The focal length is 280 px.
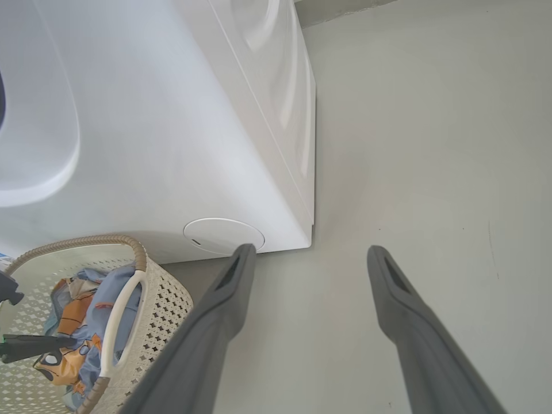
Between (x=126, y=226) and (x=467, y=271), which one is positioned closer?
(x=467, y=271)

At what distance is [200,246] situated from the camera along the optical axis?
0.408 meters

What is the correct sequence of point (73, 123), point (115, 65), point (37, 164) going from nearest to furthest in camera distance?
1. point (115, 65)
2. point (73, 123)
3. point (37, 164)

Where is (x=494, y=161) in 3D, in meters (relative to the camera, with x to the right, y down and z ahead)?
(0.310, -0.065, 0.369)

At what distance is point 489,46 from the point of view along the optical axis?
0.496 metres

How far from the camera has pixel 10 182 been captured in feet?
1.106

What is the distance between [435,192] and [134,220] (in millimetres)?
400

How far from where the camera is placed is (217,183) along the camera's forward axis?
0.282 metres

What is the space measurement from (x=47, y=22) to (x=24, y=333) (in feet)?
1.496

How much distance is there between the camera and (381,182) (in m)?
0.424

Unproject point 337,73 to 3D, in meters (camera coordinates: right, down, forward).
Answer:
(0.139, -0.303, 0.624)

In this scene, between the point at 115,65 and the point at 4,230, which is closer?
the point at 115,65

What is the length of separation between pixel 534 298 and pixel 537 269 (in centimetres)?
3.4

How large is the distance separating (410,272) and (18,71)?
0.420 meters

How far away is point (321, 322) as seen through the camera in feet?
1.132

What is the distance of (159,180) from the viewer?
0.937 feet

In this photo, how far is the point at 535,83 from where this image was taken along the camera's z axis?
0.413 m

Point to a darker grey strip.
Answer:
(337, 8)
